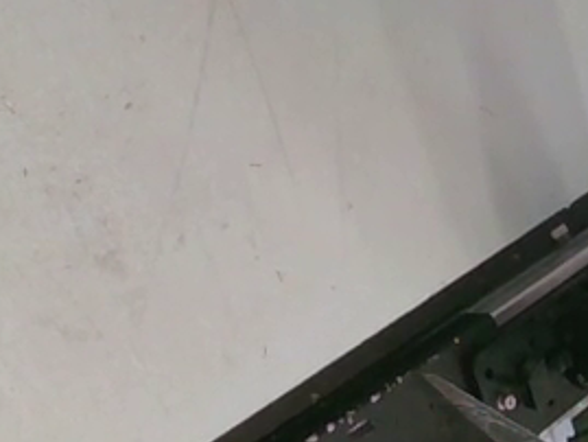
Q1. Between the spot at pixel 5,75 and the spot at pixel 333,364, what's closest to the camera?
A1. the spot at pixel 5,75

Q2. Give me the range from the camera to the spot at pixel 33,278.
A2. 41.0 centimetres

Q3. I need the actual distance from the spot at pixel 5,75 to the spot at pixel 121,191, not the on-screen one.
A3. 7.5 centimetres

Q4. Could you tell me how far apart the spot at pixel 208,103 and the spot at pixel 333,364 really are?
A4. 15.8 centimetres

